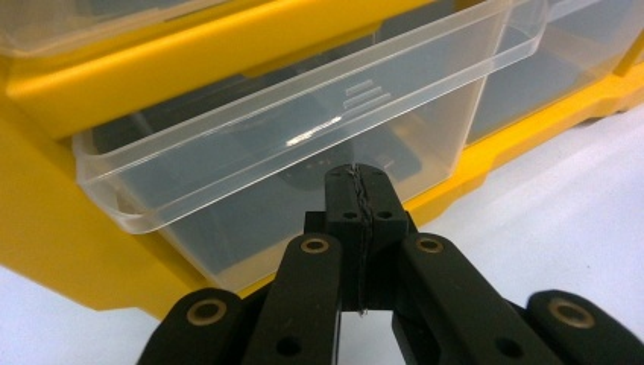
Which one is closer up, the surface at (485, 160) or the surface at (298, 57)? the surface at (298, 57)
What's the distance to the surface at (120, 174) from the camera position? 6.7 cm
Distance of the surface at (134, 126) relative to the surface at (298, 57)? 4.0 cm
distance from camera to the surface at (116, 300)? 9.3 cm
